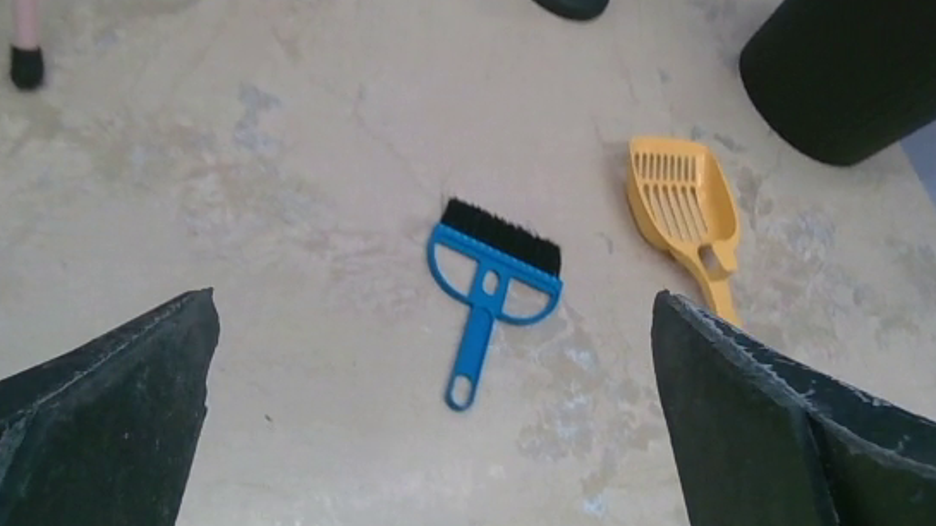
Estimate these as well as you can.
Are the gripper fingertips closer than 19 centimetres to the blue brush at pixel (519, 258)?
no
